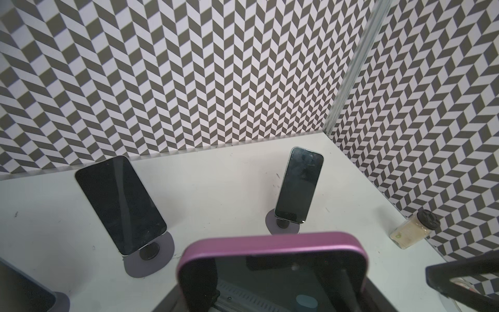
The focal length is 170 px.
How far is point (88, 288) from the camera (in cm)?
29.2
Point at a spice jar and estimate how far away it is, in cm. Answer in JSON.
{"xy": [423, 222], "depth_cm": 39.1}
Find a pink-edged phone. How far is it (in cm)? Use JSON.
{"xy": [304, 272], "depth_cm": 6.7}
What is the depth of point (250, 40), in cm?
44.4
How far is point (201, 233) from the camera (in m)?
0.383
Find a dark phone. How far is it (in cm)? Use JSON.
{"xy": [111, 185], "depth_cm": 28.2}
